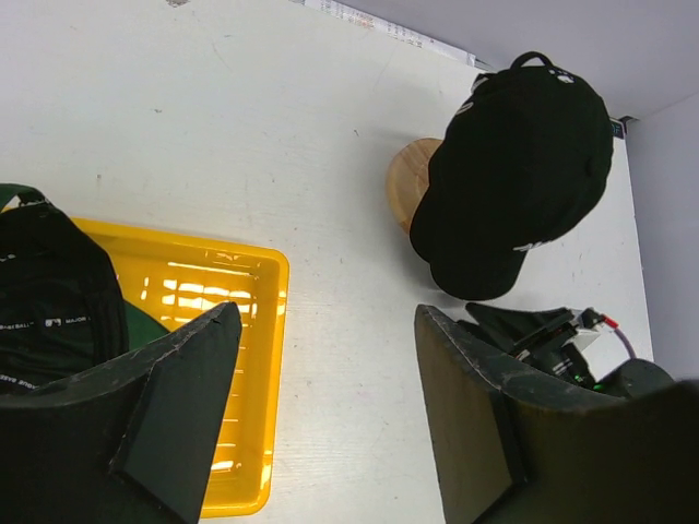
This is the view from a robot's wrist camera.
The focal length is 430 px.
Coming at the black hat seen at (x=520, y=164) from the side nearest the gripper: is that from the right or left in the image?
Left.

Which direction, left or right, would you tug the black hat seen at (x=520, y=164) to get it nearer the middle of the image?
Left.

